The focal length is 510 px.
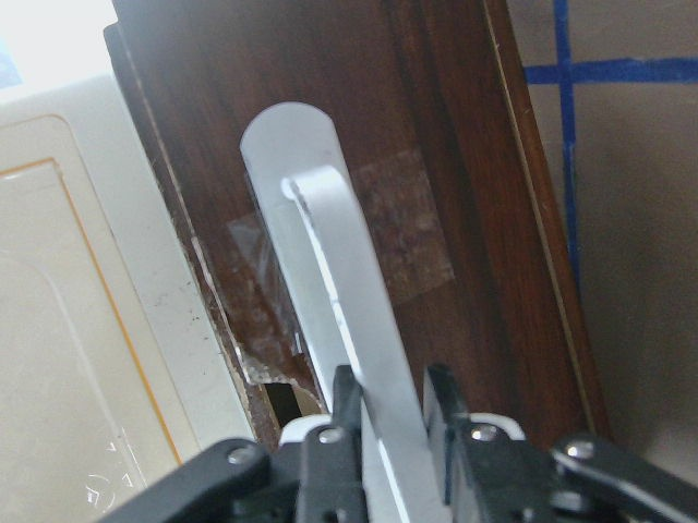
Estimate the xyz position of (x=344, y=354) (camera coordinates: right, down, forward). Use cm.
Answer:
(-0.4, 3.0, 16.1)

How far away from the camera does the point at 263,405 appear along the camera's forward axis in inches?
10.26

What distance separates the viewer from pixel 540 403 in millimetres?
307

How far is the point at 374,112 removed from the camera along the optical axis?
26.4 cm

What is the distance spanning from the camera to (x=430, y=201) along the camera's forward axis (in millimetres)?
276

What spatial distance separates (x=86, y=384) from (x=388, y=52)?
223mm

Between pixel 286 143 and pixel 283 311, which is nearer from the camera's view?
pixel 286 143

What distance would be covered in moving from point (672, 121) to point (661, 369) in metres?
0.133

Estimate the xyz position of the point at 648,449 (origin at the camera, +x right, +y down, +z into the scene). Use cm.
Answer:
(17.2, 11.2, 30.1)

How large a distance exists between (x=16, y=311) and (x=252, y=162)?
15.7 centimetres

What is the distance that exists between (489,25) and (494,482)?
256 mm

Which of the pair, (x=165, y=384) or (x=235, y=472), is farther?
(x=165, y=384)

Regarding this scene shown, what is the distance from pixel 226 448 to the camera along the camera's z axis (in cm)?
10.4

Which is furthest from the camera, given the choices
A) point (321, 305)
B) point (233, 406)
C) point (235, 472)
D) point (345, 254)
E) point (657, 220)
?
point (233, 406)

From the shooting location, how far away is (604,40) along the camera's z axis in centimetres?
22.6

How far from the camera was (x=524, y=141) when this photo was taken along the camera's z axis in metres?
0.287

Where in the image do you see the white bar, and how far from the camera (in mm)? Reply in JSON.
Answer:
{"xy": [338, 272], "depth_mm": 141}

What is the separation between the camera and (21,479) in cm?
24.3
